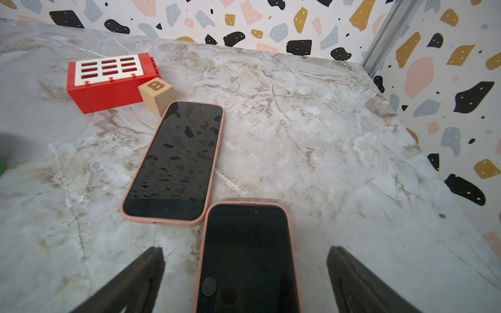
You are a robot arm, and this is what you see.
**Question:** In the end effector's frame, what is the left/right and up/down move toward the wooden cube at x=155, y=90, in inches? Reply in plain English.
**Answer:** The in-plane displacement from the gripper axis to the wooden cube at x=155, y=90 amounts to 4.4 in left and 2.3 in up.

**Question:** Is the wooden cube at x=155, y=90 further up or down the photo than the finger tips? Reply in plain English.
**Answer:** The wooden cube at x=155, y=90 is further up in the photo.

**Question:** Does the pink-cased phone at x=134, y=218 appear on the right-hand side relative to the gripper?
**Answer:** No

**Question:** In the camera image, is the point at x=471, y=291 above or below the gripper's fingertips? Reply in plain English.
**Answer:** In the camera image, the point at x=471, y=291 is below the gripper's fingertips.

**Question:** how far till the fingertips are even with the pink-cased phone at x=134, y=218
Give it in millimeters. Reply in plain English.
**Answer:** Along the gripper's pointing direction, the pink-cased phone at x=134, y=218 lies ahead of the fingertips by 45 mm.

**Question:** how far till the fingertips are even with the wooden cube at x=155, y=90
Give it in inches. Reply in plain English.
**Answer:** In the pointing direction, the distance still to close between the jaws and the wooden cube at x=155, y=90 is 6.3 in.

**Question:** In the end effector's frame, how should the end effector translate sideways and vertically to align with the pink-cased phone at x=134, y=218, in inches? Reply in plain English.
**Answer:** In the gripper frame, pointing the fingers straight at the pink-cased phone at x=134, y=218 calls for a shift of 3.7 in left and 0.8 in down.

